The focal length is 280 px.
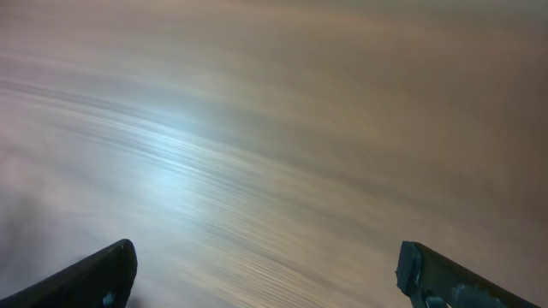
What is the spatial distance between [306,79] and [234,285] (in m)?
0.246

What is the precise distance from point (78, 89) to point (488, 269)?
54.9 cm

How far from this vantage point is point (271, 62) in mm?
361

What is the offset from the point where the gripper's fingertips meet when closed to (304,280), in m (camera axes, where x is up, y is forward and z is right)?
(-0.087, 0.170, 0.032)

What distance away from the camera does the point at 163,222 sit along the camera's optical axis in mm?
314

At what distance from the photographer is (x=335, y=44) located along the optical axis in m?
0.351

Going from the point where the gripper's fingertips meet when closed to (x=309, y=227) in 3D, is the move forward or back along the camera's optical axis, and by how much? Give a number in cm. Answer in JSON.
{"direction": "forward", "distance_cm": 18.6}

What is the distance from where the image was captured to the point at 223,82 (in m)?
0.365

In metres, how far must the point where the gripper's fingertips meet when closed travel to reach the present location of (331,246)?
0.194

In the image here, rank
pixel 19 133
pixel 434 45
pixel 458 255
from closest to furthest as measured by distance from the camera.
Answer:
pixel 458 255, pixel 434 45, pixel 19 133

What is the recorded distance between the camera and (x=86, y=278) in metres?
0.070

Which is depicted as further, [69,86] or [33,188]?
[69,86]

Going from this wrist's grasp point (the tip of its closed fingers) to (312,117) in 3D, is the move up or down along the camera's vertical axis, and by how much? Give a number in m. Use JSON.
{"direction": "up", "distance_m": 0.076}

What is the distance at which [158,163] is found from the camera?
0.342 meters

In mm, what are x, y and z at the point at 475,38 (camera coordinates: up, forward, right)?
(132, 315, 234)

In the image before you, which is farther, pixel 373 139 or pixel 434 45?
pixel 434 45

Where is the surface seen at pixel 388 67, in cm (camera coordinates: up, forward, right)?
(10.1, 32.5, 13.7)

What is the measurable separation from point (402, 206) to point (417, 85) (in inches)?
5.46

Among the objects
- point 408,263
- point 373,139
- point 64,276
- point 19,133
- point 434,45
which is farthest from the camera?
point 19,133

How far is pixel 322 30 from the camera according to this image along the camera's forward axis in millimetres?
362

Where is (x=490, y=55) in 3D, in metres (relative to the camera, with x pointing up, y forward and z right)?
(0.109, 0.304, 0.242)

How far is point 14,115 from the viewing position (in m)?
0.424

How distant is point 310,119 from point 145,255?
0.239 metres

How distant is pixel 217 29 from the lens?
40.0 centimetres

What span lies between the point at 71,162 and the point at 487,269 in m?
0.483

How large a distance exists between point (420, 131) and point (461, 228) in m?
0.101

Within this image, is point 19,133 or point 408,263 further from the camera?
point 19,133
